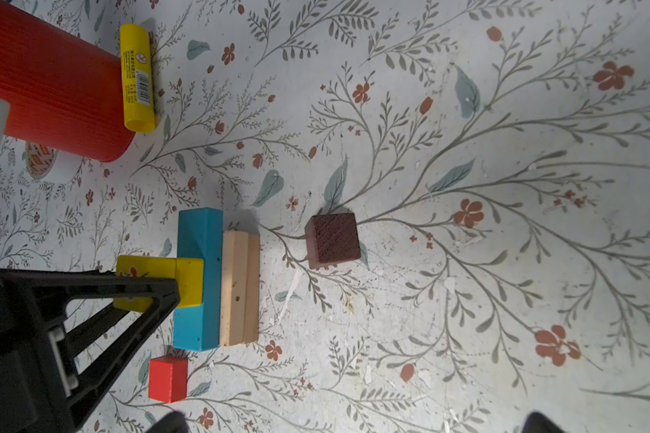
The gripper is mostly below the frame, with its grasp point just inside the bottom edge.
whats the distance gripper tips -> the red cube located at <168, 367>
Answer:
~24.2 centimeters
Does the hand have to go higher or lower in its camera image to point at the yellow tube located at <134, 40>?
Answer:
up
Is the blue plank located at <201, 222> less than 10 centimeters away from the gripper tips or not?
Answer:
no
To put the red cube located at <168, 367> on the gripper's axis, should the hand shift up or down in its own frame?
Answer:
down
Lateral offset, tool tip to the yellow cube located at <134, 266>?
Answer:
left 13.1 centimeters
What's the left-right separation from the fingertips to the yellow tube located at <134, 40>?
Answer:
left 21.0 centimeters
